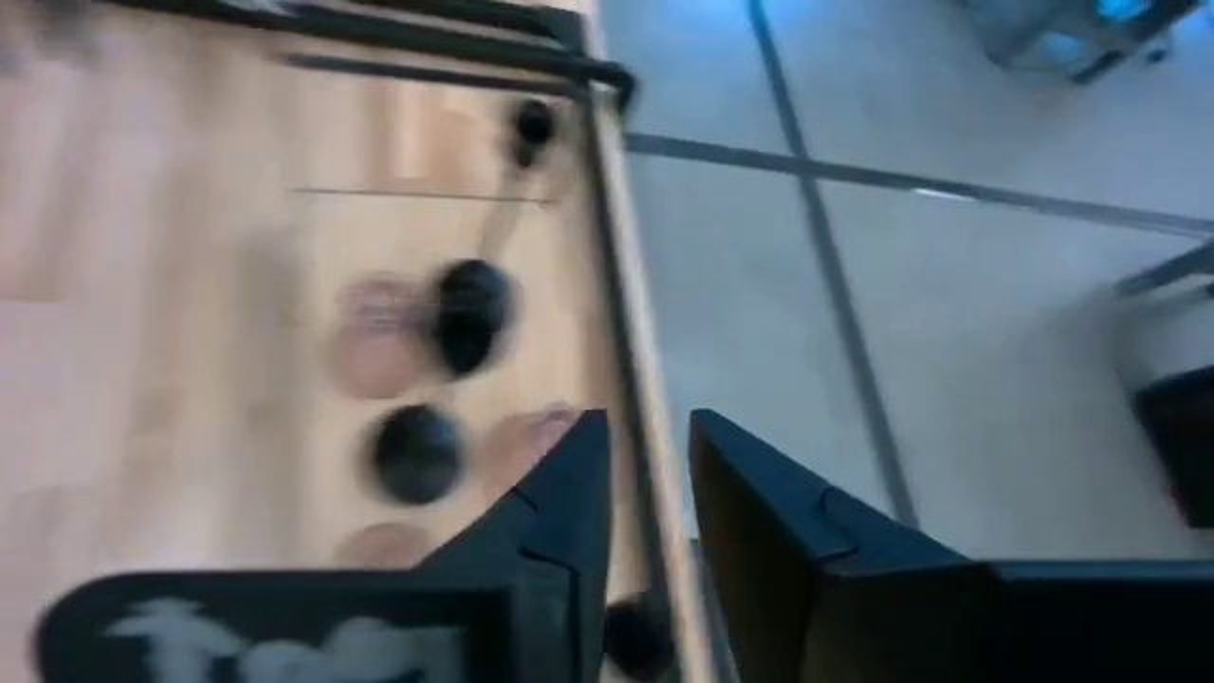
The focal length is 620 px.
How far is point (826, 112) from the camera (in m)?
2.191
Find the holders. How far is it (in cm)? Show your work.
Pixel: (473, 302)
Endpoints: (471, 258), (471, 372)
Size in pixels = 372 - 258 = 114 px
Actual size: about 9.0 cm
Depth = focal length * actual size / size in pixels = 620 * 9.0 / 114 = 48.9 cm
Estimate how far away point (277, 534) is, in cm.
41.1
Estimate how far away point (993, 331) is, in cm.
204.0
